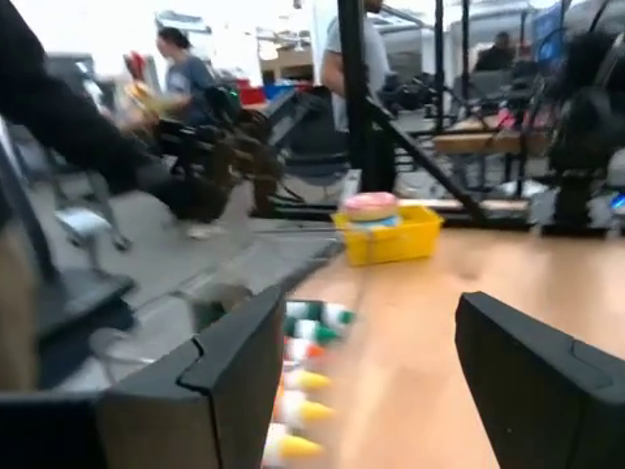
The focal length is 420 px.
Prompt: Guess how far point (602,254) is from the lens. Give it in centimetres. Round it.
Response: 57

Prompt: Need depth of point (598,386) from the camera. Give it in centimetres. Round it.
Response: 6

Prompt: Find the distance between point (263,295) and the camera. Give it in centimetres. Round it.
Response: 10

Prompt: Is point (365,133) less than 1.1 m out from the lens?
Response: Yes.

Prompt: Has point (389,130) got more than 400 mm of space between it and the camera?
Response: Yes.

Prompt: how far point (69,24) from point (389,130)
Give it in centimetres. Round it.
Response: 511

